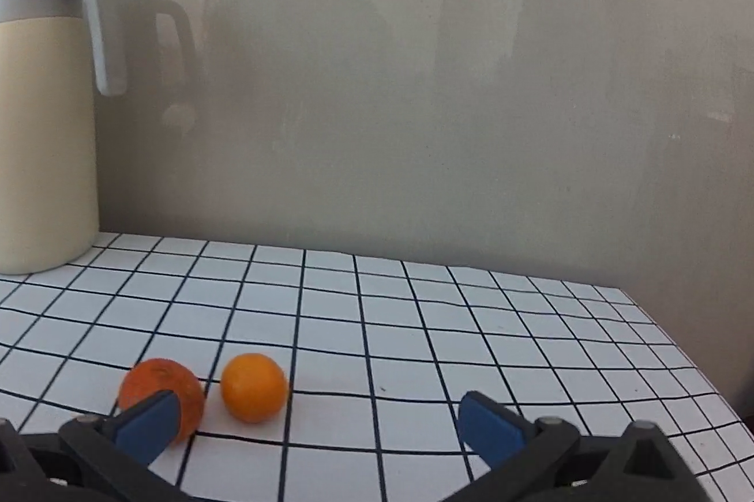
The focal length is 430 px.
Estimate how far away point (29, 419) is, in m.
0.187
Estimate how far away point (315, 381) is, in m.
0.251
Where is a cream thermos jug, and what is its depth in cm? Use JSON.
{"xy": [48, 16], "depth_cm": 23.2}
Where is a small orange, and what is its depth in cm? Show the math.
Position in the image: (252, 383)
Edges: (240, 355), (267, 418)
Size in the image = √((267 − 240)² + (418 − 355)²) = 69 px
Physical size ≈ 3.4 cm
Depth = focal length × physical size ÷ size in the image = 430 × 3.4 ÷ 69 = 21.2 cm
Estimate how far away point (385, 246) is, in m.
0.435
